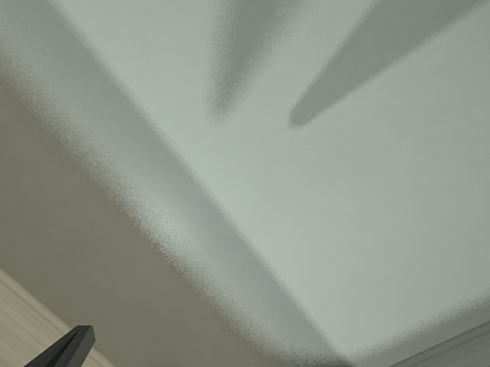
Input: tool tip to the bin seen at (246,181), distance please
Output: I'd put it at 0.059 meters.
Input: tool tip to the spot at (469,116), distance please
Output: I'd put it at 0.098 meters.
Input: tool tip to the spot at (396,17), distance please
Output: I'd put it at 0.102 meters.
Input: tool tip to the spot at (39,131), distance please
Output: I'd put it at 0.112 meters.
